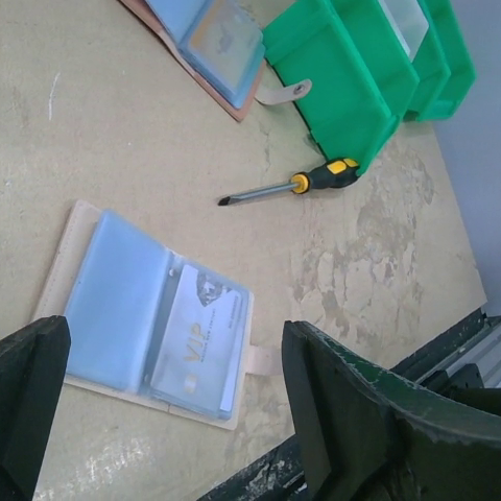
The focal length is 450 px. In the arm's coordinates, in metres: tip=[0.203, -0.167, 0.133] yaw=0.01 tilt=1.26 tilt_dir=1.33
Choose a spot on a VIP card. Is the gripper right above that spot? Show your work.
VIP card: at (199, 332)
Spot straight below the gripper: (39, 360)
Error right in the picture ≈ 0.102 m
Error up in the picture ≈ 0.025 m
Picture right, in the arm's axes = (cos(yaw), sin(yaw)) = (cos(0.01), sin(0.01)) = (1.000, 0.010)
Picture up, in the arm's axes = (-sin(yaw), cos(yaw)) = (-0.010, 1.000)
Move = error right × picture right + error up × picture up = 0.102 × (1.000, 0.010) + 0.025 × (-0.010, 1.000) = (0.102, 0.026) m
Goal = tip + move = (0.203, -0.167) + (0.102, 0.026) = (0.305, -0.141) m
Distance to move = √(0.102² + 0.026²) = 0.105 m
Lined up (within 0.02 m)? 0.105 ≥ 0.02, so no
